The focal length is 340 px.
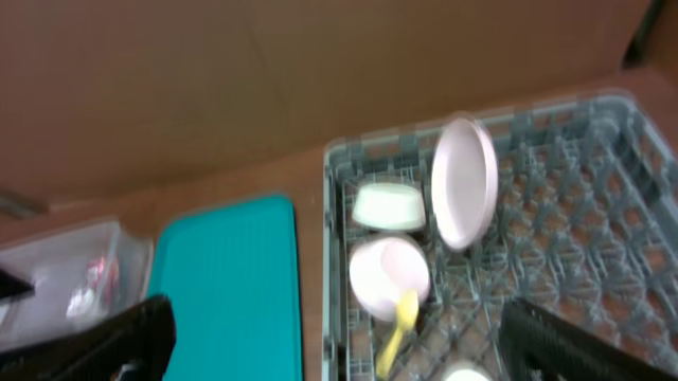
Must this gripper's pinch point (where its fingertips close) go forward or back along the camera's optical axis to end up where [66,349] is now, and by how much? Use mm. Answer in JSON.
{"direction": "back", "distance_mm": 32}

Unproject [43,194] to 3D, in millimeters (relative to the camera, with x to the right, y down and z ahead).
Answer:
(-743, 13, 866)

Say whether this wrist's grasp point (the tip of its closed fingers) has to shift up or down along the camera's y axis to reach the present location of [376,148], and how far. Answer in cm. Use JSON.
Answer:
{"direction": "up", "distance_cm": 10.8}

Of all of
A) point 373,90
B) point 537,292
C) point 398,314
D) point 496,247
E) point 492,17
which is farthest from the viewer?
point 373,90

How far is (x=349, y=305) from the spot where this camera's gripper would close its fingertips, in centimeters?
48.3

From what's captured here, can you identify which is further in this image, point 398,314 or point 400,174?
point 400,174

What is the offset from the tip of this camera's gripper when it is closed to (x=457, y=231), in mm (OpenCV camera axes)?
(177, 27, 408)

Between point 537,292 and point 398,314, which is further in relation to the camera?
point 537,292

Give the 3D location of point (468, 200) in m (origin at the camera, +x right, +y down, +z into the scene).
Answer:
(0.190, 0.016, 0.492)

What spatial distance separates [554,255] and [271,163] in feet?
1.881

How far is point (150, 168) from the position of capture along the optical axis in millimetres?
813

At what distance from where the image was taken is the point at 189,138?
0.744 metres

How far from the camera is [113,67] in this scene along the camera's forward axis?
594 mm

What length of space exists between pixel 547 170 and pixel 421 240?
9.63 inches

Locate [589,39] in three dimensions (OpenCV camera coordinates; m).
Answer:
(0.467, -0.275, 0.627)

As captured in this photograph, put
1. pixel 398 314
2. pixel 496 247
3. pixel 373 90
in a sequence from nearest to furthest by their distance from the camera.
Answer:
pixel 398 314 → pixel 496 247 → pixel 373 90

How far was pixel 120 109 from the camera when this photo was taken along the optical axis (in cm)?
66.8

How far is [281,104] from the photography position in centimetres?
68.9

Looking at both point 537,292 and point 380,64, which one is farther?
point 380,64

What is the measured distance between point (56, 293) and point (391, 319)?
0.733 metres

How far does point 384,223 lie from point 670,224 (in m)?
0.376

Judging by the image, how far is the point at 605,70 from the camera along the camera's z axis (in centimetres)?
67.6

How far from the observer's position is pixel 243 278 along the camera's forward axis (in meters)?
0.637

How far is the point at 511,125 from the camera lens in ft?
1.861

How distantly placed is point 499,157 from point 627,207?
19.8 centimetres

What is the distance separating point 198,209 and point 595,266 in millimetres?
738

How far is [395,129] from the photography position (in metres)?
0.764
